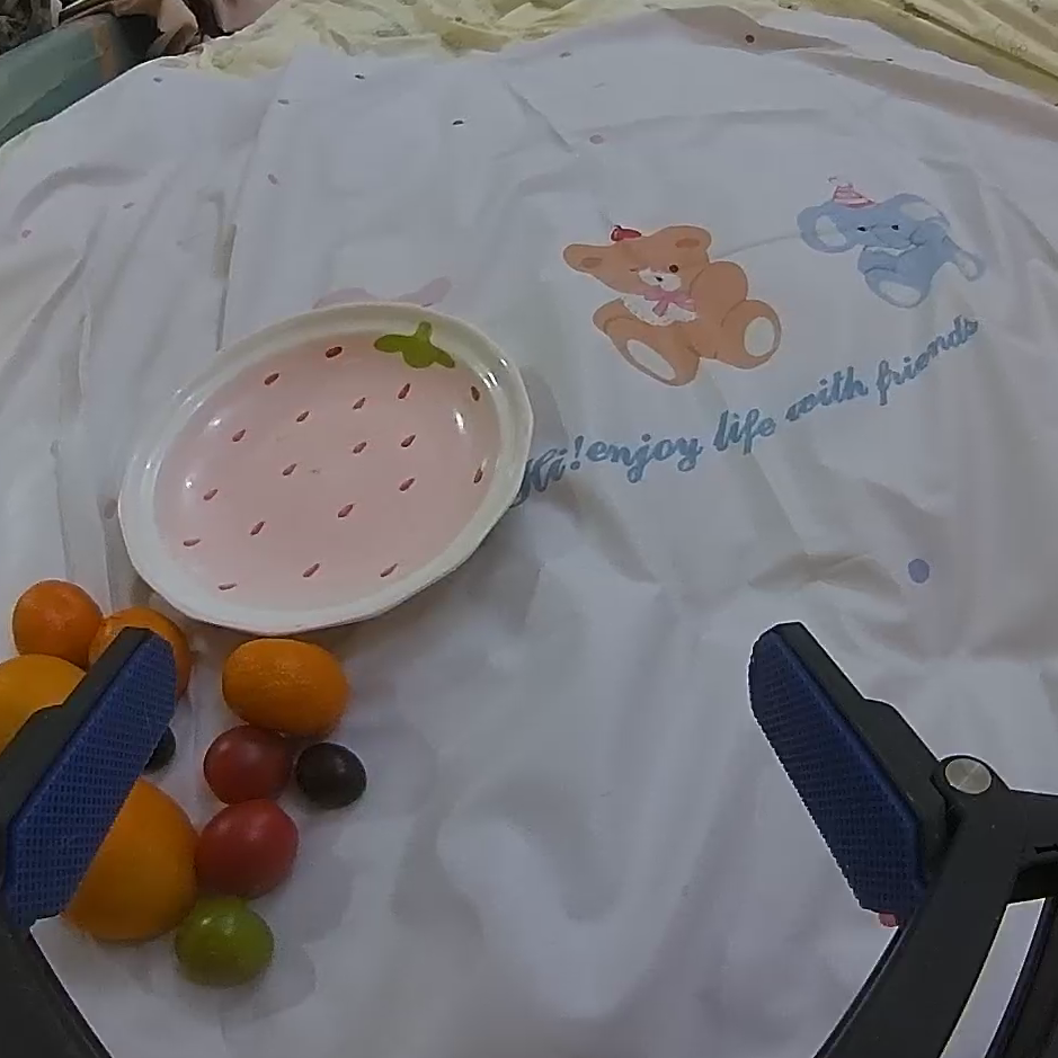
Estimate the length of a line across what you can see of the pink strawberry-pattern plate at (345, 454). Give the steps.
Real size ≈ 19.5 cm
Edge pixels: (136, 564), (518, 373)
Apparent size = √((518 - 136)² + (564 - 373)²) = 427 px
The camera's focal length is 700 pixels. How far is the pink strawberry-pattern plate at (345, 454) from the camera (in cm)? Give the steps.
Distance from the camera = focal length × real size / apparent size = 700 × 19.5 / 427 = 32.0 cm
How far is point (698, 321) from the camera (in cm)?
35.3
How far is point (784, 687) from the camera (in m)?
0.09
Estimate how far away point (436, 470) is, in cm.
32.1
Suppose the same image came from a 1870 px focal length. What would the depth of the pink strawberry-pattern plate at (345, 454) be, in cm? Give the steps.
Distance from the camera = focal length × real size / apparent size = 1870 × 19.5 / 427 = 85.4 cm
